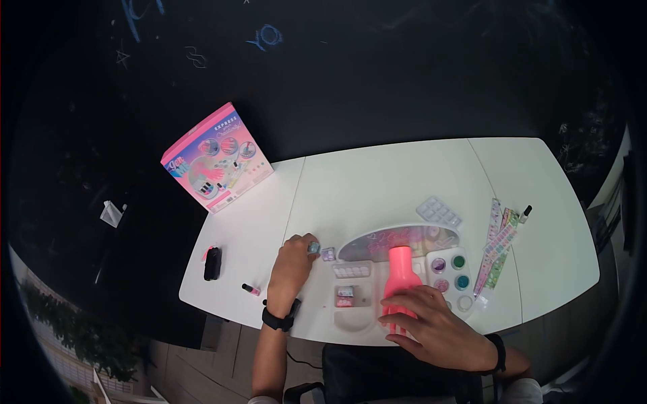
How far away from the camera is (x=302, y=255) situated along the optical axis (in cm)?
39.0

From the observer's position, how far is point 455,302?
28.6 centimetres

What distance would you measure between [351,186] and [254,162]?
1.141 feet

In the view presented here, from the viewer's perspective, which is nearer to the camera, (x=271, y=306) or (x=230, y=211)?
(x=271, y=306)

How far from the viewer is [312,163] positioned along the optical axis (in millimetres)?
716

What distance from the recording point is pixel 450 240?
0.325 meters

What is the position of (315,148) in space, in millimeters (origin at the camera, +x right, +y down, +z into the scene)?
(-19, -188, 693)

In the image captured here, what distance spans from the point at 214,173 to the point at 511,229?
34.99 inches

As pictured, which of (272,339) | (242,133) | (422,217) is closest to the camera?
(272,339)

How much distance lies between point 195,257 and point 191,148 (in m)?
0.374

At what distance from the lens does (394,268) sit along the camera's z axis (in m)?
0.350

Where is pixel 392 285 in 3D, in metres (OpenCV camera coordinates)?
(0.127, 0.146, 0.333)

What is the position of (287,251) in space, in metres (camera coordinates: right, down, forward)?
(-0.065, 0.094, 0.389)

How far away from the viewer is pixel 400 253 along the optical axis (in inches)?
13.94

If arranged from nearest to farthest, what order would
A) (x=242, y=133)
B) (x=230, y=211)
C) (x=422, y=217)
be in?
(x=422, y=217)
(x=242, y=133)
(x=230, y=211)

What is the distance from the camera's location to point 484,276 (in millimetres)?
314

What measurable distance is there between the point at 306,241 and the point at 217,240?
388 mm

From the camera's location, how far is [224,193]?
70.3cm

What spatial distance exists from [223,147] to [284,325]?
21.60 inches

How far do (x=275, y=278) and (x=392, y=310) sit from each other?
0.721 feet

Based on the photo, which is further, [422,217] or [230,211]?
[230,211]

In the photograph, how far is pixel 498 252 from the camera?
0.327 m
